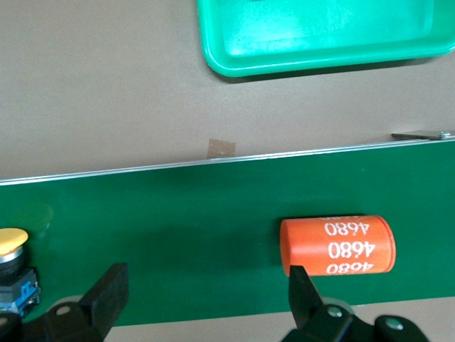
Should the yellow-capped button at column 13, row 238 go down or up in the frame in order to reach the green tray at column 250, row 37? Answer in JSON. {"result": "up"}
Which way across the photo must the yellow-capped button at column 13, row 238 be dragged so that it reaches the green tray at column 250, row 37? Answer right or left. Answer in JSON. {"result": "right"}
